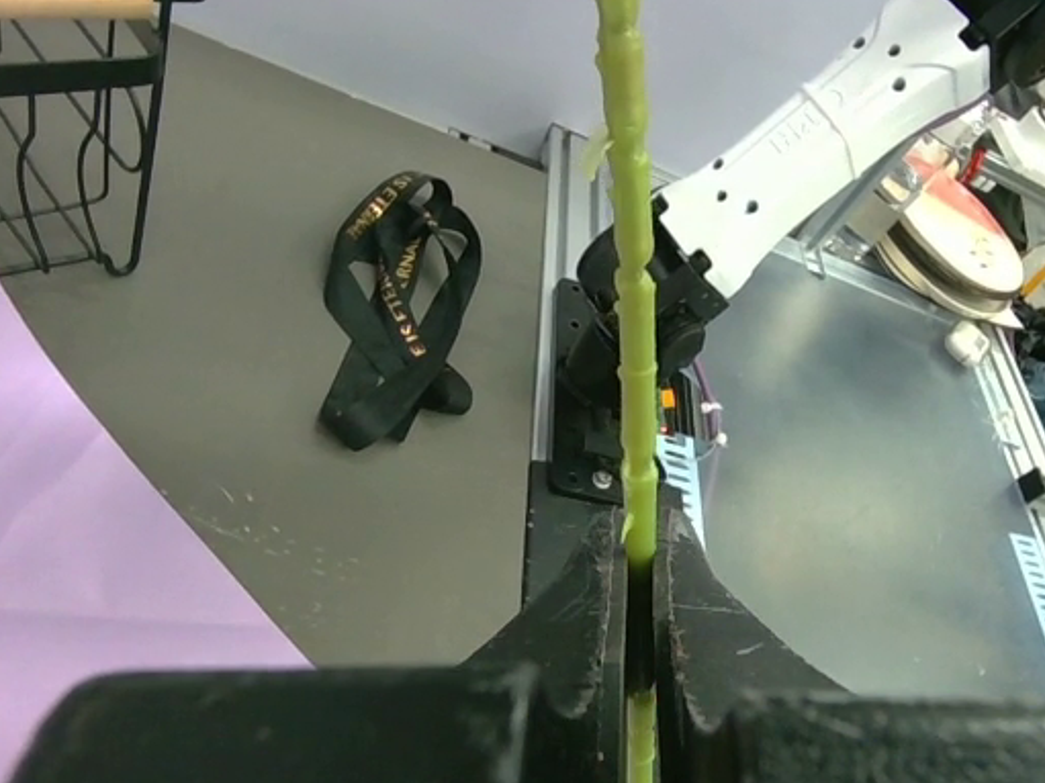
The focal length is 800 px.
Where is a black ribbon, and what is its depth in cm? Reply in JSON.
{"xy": [393, 375], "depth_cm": 51.6}
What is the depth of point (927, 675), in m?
0.59
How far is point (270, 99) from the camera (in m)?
0.61
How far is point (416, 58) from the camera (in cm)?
68.8
